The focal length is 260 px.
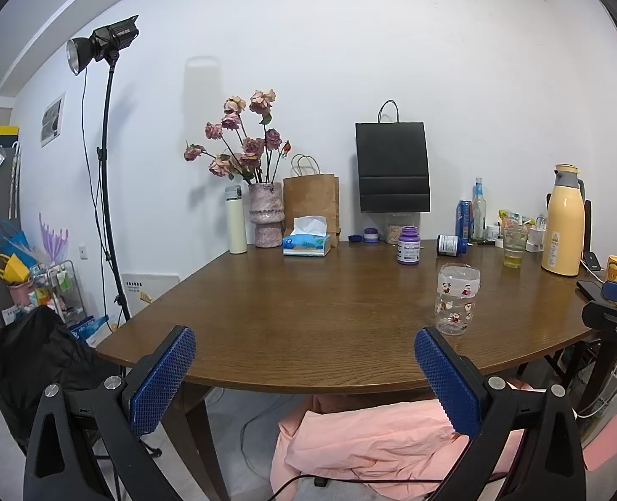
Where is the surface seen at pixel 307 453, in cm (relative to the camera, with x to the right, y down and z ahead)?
(0.0, 24.6, 24.4)

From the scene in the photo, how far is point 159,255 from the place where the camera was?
43.73 inches

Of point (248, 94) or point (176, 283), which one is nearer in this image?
point (248, 94)

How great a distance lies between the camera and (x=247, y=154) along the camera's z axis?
2.555ft

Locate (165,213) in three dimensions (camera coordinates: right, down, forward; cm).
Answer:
(-65.7, -17.4, 105.8)

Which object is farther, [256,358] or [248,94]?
[248,94]

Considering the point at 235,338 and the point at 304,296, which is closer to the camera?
the point at 235,338

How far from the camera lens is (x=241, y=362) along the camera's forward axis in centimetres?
30.1

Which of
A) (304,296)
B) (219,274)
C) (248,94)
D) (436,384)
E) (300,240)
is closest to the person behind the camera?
(436,384)

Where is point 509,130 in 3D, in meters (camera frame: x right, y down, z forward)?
(0.925, -0.551, 0.823)

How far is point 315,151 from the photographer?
94.8 cm

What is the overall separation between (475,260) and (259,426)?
0.958 meters

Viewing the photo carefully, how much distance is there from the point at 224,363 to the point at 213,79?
3.657ft

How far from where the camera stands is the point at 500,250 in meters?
0.767

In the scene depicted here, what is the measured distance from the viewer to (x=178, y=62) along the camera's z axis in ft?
2.873

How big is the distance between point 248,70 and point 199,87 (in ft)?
0.763

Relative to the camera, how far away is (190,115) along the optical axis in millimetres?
942

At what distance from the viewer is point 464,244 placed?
2.259ft

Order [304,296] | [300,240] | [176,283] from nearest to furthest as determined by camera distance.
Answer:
[304,296] < [300,240] < [176,283]

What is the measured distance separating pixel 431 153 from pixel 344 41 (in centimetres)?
59.6

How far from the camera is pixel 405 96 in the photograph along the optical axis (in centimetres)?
85.6

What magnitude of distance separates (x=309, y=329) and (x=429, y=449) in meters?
0.249

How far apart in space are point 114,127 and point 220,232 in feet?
2.848
